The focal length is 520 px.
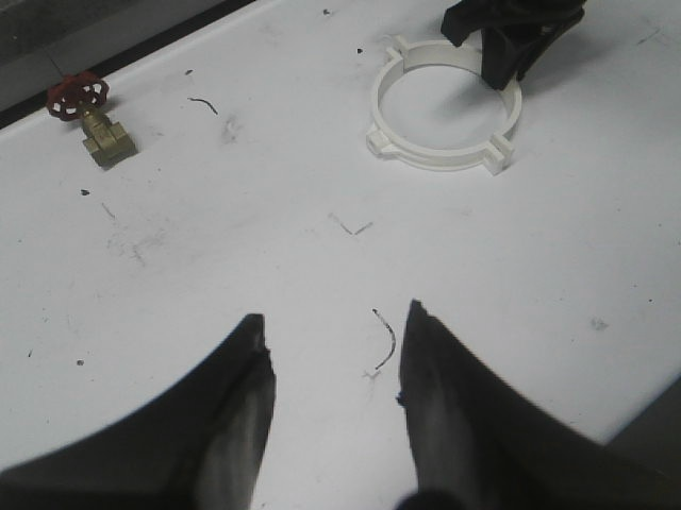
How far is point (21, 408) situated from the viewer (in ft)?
1.137

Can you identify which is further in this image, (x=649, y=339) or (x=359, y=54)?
(x=359, y=54)

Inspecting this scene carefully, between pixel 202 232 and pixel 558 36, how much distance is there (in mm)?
314

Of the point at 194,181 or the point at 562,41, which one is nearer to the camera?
the point at 194,181

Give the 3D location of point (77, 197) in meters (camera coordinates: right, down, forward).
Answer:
(-0.215, -0.028, 0.427)

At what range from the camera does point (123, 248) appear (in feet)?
1.317

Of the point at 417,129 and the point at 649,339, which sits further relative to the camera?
the point at 417,129

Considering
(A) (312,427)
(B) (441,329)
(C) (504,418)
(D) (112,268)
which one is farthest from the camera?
(D) (112,268)

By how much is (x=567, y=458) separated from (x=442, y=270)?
31.3 centimetres

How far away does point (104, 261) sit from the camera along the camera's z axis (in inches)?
15.60

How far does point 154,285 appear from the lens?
38.5 cm

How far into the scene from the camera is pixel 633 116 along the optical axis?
0.432 metres

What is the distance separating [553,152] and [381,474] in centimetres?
27.6

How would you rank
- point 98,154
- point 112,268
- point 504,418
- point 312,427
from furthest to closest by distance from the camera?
point 98,154 > point 112,268 > point 312,427 > point 504,418

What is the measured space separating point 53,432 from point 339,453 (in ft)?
0.606

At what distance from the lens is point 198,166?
0.435 m

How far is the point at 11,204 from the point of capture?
42.7 cm

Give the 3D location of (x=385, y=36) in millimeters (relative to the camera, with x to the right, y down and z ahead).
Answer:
(42, -184, 495)

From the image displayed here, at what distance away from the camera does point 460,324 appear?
356 millimetres

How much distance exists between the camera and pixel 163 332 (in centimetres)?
36.7

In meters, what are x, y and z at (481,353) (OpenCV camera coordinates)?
(0.092, 0.080, 0.345)

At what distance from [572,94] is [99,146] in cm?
39.6

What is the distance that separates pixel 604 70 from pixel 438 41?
146 mm
